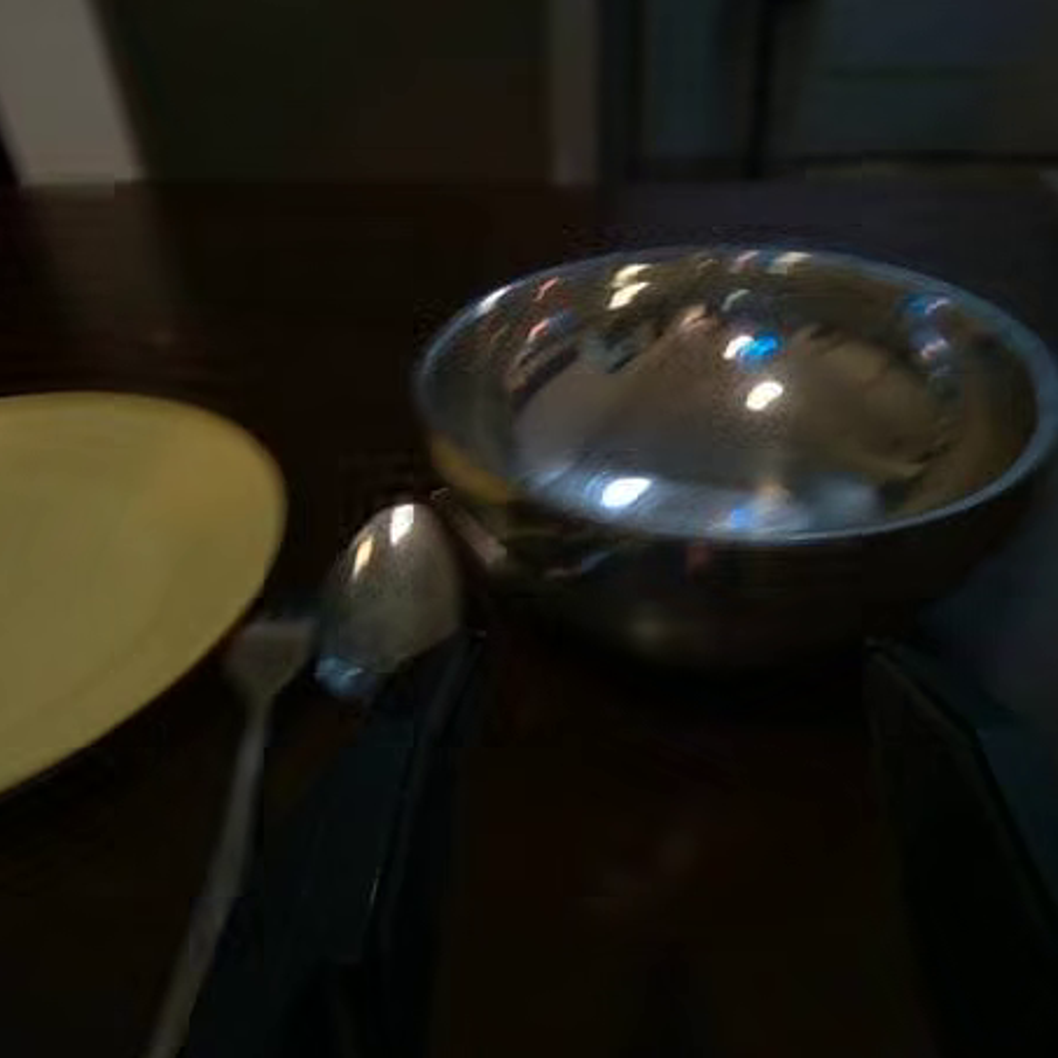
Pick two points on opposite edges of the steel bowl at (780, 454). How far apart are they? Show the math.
True size ~ 13.2 cm
Edges: (434, 462), (1053, 448)
Apparent size = sqrt((1053 - 434)**2 + (462 - 448)**2) = 619 px
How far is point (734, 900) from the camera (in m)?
0.18
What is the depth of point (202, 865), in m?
0.19
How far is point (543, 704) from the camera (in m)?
0.23
